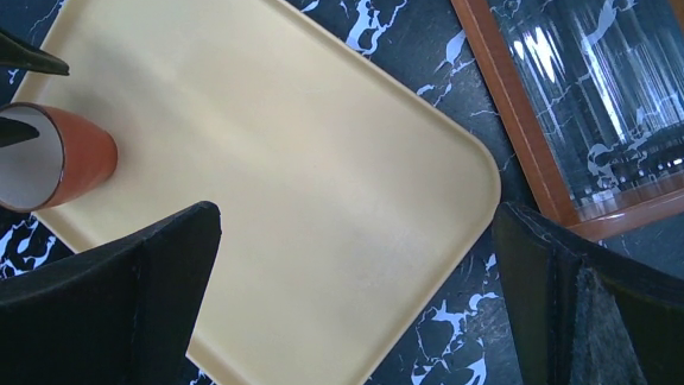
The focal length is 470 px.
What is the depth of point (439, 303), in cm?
27.5
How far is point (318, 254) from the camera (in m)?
0.29
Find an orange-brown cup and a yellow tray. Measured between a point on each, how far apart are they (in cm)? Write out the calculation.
Orange-brown cup: pixel (54, 168), depth ≈ 26.5 cm
Yellow tray: pixel (354, 195), depth ≈ 28.1 cm
Gap in the image plane ≈ 17.2 cm
Depth gap = 28.1 - 26.5 = 1.6 cm
Straight-line distance = √(gap in the image plane² + depth gap²) = √(17.2² + 1.6²) = 17.3 cm
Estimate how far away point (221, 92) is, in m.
0.30
